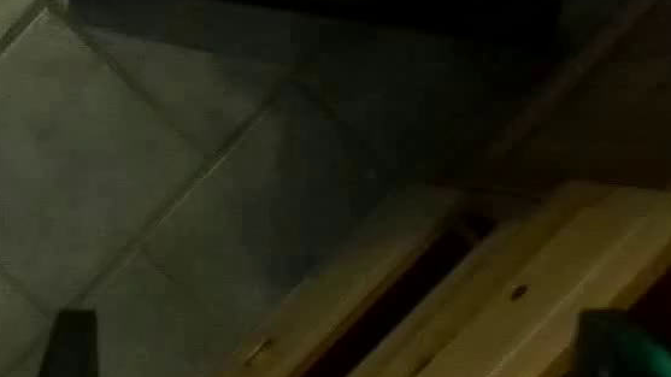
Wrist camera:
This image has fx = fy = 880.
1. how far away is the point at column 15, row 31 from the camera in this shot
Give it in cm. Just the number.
115.1
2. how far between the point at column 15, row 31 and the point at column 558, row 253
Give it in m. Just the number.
0.853
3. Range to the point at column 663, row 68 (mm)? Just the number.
931
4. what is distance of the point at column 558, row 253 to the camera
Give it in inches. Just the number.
22.0
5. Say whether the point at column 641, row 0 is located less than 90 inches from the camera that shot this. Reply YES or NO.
YES
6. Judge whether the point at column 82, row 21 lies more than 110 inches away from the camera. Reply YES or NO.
NO
